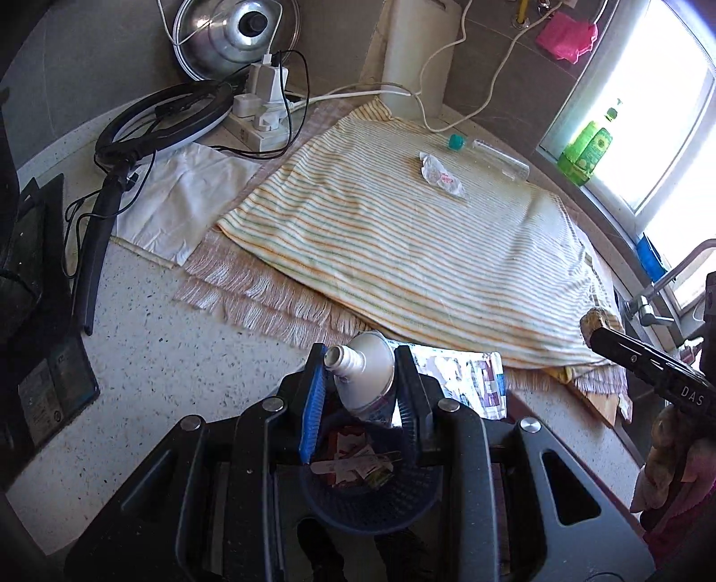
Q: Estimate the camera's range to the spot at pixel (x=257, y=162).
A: 0.311 meters
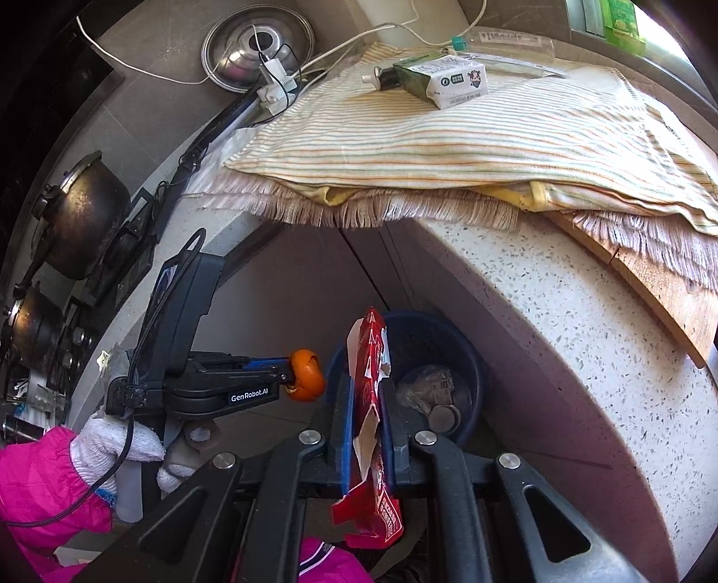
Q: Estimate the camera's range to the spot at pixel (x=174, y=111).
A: 0.460 meters
